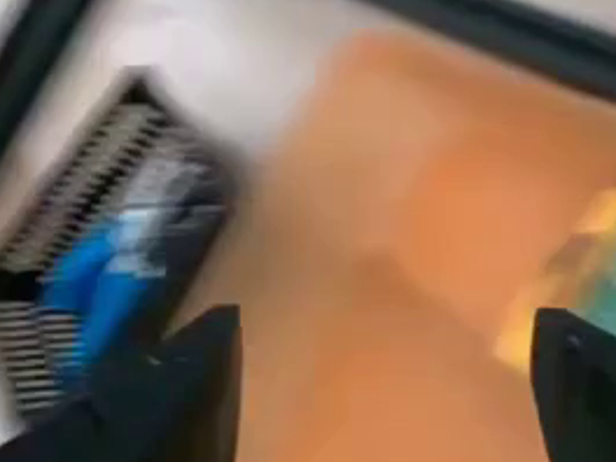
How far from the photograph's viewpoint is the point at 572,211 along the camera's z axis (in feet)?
0.86

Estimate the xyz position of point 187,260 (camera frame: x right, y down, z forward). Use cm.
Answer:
(-5.0, 1.2, 31.8)

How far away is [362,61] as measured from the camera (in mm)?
348

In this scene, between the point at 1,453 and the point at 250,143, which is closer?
the point at 1,453

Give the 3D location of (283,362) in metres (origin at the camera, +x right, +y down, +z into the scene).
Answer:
(-0.011, 0.057, 0.329)

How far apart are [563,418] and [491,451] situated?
182mm

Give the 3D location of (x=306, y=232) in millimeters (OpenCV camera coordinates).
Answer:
(0, 0, 338)

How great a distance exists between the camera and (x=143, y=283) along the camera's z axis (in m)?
0.33

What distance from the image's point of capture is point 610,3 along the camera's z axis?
0.906 feet

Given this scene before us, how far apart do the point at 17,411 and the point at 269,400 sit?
0.12 meters

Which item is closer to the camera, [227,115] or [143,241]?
[143,241]

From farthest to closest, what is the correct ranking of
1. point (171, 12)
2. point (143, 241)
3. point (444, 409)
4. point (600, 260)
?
1. point (171, 12)
2. point (143, 241)
3. point (444, 409)
4. point (600, 260)

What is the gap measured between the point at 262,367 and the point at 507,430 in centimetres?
11.4

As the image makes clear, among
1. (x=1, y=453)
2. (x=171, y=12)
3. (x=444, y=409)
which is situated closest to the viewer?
(x=1, y=453)

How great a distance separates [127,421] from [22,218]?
355mm

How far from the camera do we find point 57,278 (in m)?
0.38

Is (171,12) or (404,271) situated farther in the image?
(171,12)

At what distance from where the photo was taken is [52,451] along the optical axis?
6.6cm

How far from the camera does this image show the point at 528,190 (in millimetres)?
282

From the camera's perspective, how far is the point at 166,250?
324mm

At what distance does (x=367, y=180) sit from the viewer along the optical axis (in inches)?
12.99

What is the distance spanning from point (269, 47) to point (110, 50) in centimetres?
14.3

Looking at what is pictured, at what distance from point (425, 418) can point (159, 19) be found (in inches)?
11.86
